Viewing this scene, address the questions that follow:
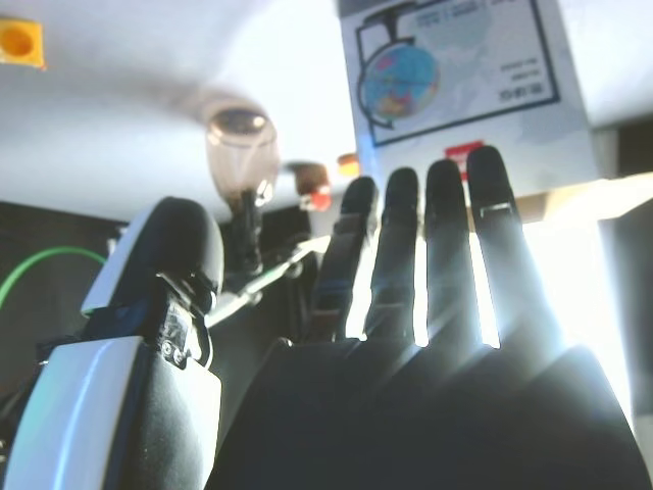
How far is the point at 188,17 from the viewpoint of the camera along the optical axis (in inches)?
9.48

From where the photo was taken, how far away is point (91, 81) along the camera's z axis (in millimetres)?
293

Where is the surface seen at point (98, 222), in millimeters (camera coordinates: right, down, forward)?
(-592, -61, 744)

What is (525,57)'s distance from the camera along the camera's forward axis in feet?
0.684

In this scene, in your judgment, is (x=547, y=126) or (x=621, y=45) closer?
(x=547, y=126)

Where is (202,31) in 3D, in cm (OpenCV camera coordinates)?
(-11.9, -17.7, 25.5)

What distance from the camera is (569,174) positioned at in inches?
7.73

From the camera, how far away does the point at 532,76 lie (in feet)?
0.677

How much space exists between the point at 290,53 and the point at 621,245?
0.714m

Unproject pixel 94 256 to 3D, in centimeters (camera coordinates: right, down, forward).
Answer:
(-59.2, 2.1, 73.1)

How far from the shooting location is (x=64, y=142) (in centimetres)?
39.6

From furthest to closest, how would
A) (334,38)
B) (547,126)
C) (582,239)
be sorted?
(582,239)
(334,38)
(547,126)

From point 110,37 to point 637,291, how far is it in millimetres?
897

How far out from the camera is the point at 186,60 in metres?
0.287

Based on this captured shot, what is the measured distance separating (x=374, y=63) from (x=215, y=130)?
238 millimetres

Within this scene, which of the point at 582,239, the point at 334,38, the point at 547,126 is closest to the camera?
the point at 547,126

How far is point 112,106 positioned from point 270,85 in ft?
0.572

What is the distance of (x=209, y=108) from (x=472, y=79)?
294mm

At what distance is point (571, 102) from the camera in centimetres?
19.9

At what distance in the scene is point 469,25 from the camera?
222 mm

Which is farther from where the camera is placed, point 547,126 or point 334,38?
point 334,38

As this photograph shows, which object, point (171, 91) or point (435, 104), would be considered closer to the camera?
point (435, 104)
